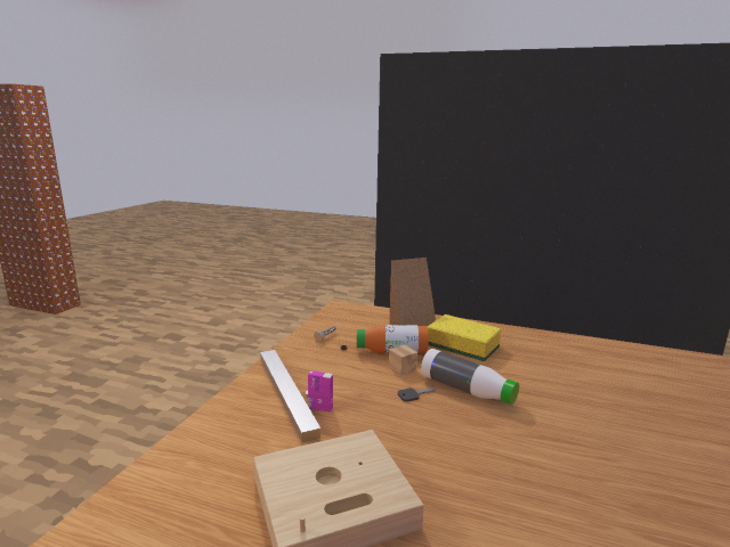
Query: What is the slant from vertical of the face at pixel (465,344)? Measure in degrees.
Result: 0
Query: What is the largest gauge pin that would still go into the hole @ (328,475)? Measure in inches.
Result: 1
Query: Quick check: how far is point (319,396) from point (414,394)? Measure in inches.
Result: 5
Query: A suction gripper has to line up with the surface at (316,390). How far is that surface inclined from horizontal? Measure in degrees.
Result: 90
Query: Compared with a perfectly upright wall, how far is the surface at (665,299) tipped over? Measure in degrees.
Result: 0
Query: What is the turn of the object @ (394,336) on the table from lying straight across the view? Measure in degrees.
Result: 1
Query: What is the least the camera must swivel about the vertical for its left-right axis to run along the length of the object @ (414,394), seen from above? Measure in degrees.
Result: 22
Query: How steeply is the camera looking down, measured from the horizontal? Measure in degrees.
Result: 17
